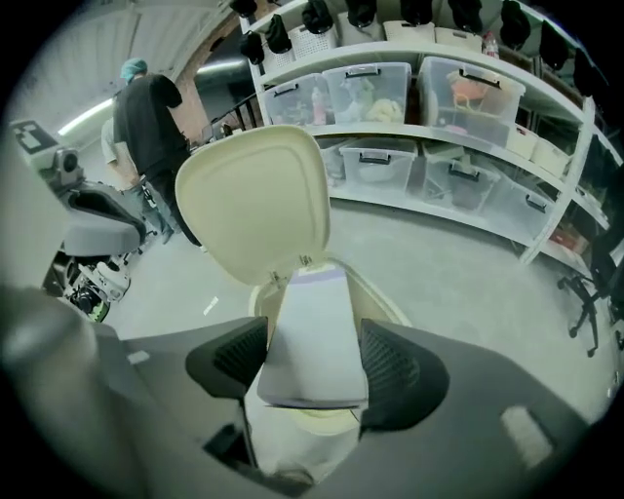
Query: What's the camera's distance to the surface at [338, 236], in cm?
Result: Approx. 95.8 cm
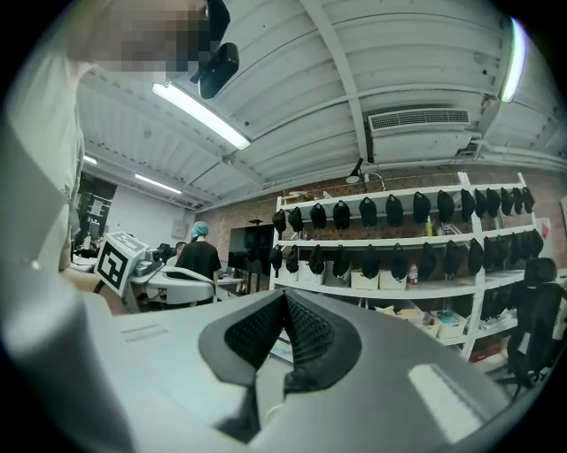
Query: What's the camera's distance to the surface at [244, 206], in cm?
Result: Approx. 315.0 cm
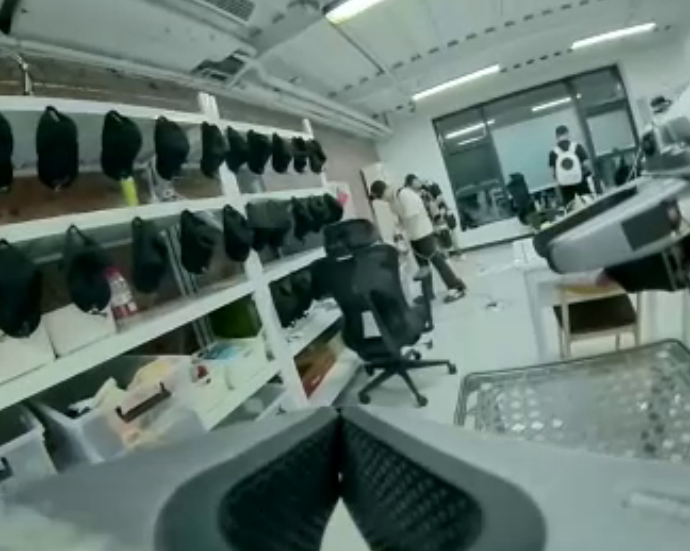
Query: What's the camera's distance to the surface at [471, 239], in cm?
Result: Approx. 494.0 cm
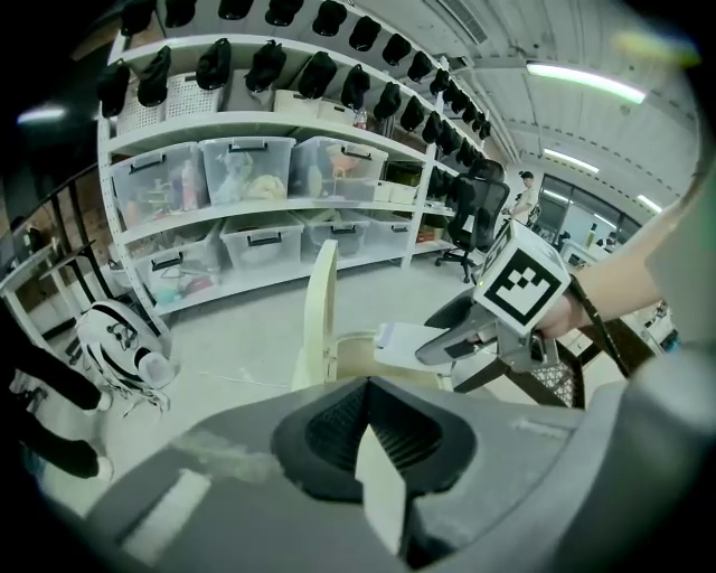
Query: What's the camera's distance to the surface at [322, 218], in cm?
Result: Approx. 110.0 cm
